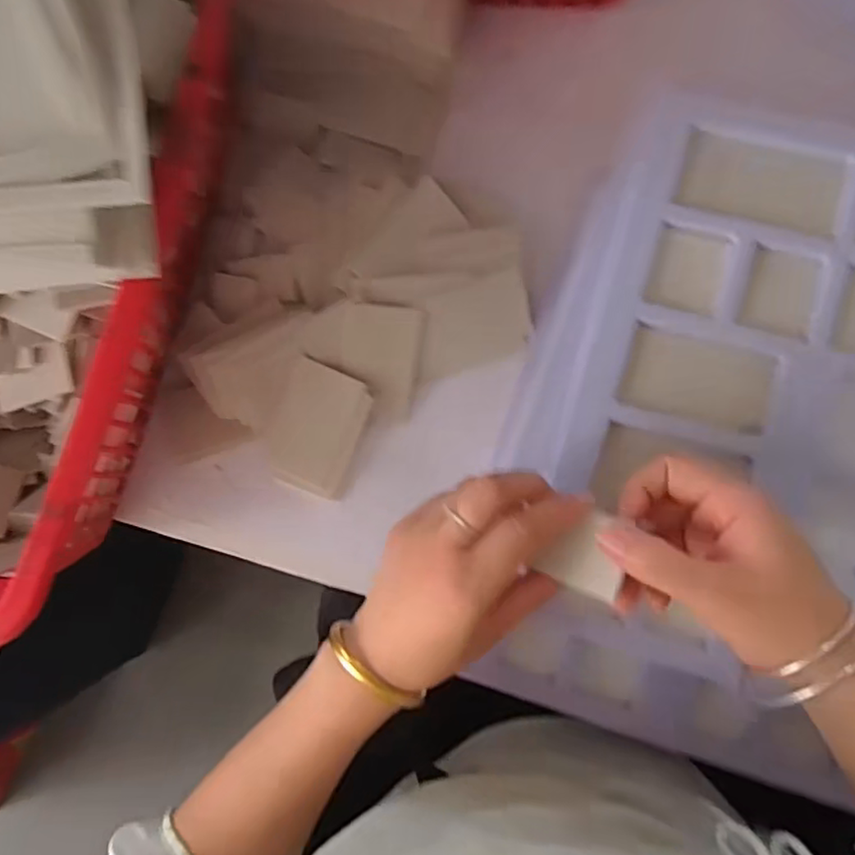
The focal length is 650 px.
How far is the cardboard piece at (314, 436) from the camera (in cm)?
49.7
